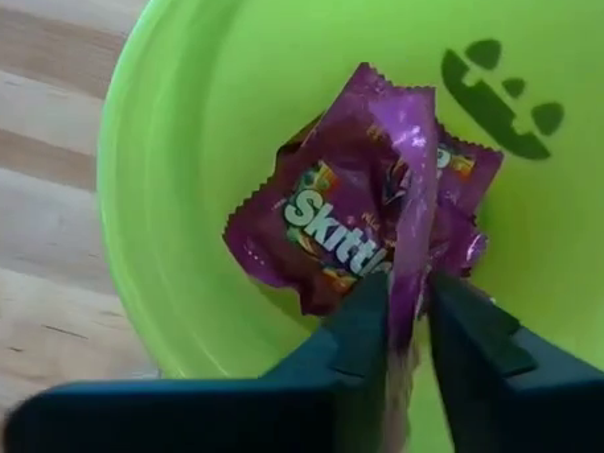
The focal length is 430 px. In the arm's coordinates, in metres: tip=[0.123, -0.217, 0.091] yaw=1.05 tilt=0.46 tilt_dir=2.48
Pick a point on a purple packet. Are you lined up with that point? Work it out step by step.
Purple packet: at (364, 215)
Spot straight below the gripper: (376, 274)
Error right in the picture ≈ -0.011 m
Error up in the picture ≈ 0.020 m
Picture right, in the arm's axes = (cos(yaw), sin(yaw)) = (cos(1.05), sin(1.05)) = (0.498, 0.867)
Picture up, in the arm's axes = (-sin(yaw), cos(yaw)) = (-0.867, 0.498)
Move = error right · picture right + error up · picture up = -0.011 · (0.498, 0.867) + 0.020 · (-0.867, 0.498) = (-0.023, 0.000) m
New position = tip + move = (0.123, -0.217) + (-0.023, 0.000) = (0.100, -0.217) m
Length of the move = √((-0.023)² + 0.000²) = 0.023 m
Lined up (within 0.02 m)? 0.023 ≥ 0.02, so no
